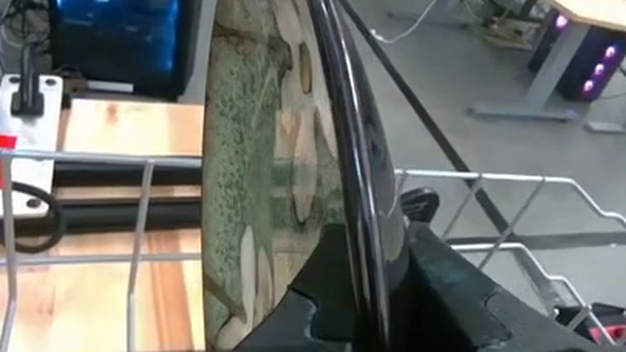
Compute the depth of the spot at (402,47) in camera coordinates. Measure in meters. Approximately 3.043 meters.
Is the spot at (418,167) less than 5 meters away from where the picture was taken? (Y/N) Y
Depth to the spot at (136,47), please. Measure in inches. About 72.7 inches from the camera.
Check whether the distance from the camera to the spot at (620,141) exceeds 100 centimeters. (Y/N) Y
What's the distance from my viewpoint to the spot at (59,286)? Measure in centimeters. Around 37.3 centimeters.
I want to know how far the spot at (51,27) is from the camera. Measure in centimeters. Somewhere near 176.4 centimeters.
